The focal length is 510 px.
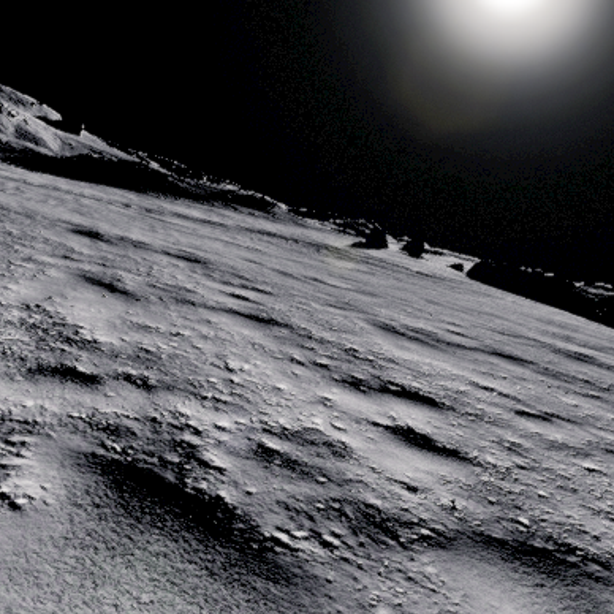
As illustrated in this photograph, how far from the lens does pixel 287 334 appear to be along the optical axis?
557cm

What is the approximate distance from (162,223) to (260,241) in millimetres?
4104

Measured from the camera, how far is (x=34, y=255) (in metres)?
6.22

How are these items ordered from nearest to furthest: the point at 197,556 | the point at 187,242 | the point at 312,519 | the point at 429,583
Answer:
the point at 197,556, the point at 429,583, the point at 312,519, the point at 187,242

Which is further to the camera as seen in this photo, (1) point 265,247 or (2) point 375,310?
(1) point 265,247

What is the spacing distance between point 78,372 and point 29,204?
10395 mm

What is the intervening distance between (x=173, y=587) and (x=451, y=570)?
1166 millimetres

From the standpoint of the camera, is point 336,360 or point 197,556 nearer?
point 197,556

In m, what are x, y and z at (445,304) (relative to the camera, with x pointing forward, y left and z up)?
(13.08, -3.53, 0.04)

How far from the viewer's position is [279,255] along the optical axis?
1551 cm

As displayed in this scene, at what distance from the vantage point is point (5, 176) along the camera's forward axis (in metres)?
19.4

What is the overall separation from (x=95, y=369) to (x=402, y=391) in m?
2.61

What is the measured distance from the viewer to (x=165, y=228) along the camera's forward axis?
48.6ft

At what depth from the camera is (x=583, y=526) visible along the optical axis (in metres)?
2.82

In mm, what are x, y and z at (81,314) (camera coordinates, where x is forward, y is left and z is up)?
(4309, 1943, -66)

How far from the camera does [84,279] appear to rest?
5.66 m

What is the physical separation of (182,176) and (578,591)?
1909 inches

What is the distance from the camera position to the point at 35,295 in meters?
4.52

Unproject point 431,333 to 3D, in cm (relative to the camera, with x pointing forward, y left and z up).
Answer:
(834, -203, -44)

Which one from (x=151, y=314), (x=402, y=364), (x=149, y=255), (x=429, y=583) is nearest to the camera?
(x=429, y=583)

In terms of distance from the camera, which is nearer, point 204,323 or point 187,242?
point 204,323

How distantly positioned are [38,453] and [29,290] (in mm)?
2961

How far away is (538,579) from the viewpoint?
7.17ft
